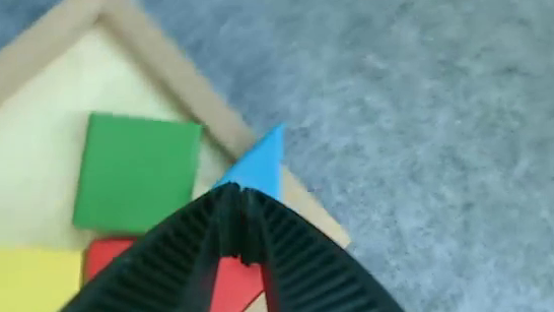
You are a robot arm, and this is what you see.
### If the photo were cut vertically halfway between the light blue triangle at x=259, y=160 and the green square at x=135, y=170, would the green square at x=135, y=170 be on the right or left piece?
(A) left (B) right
(A)

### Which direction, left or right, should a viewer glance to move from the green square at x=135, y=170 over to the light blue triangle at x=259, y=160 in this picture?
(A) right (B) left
(A)

